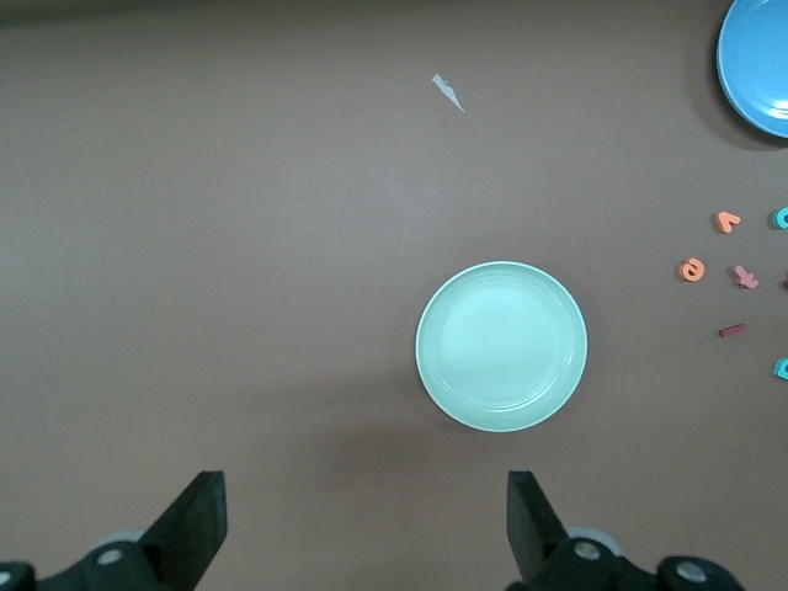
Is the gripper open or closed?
The gripper is open.

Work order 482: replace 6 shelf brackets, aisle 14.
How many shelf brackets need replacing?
6 shelf brackets

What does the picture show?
A pale green plate sits on a grey-brown surface, with part of a blue plate and some small colourful letter-like pieces to the right and gripper fingers at the bottom.

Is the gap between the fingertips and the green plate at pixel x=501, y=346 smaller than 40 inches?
yep

